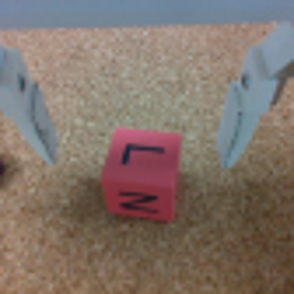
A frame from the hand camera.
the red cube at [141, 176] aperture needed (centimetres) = 3.3
